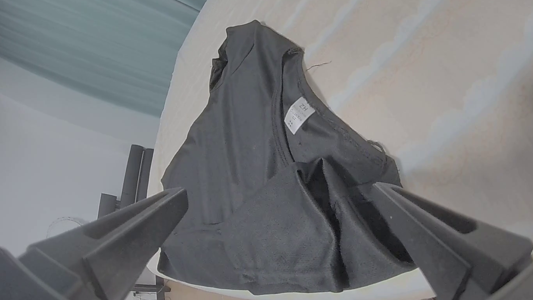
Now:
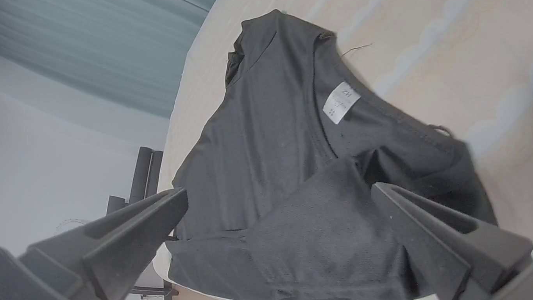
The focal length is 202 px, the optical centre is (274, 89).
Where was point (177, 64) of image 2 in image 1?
[169, 62]
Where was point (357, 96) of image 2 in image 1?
[312, 110]
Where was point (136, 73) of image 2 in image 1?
[128, 71]
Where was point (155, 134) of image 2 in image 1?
[146, 132]
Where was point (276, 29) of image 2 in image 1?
[254, 40]
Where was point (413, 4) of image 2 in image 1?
[369, 26]
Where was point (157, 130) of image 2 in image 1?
[148, 128]
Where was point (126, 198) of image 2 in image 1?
[118, 195]
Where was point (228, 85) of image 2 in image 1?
[212, 89]
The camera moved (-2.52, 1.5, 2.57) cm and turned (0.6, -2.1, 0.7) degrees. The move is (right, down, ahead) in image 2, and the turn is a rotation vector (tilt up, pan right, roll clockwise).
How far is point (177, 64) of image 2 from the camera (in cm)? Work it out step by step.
Same point in image 1: (169, 62)
Lens distortion: too large to triangulate
Depth ≈ 203.8 cm
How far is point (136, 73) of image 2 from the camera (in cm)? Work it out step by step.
Same point in image 1: (128, 71)
Lens distortion: too large to triangulate
Depth ≈ 201.7 cm
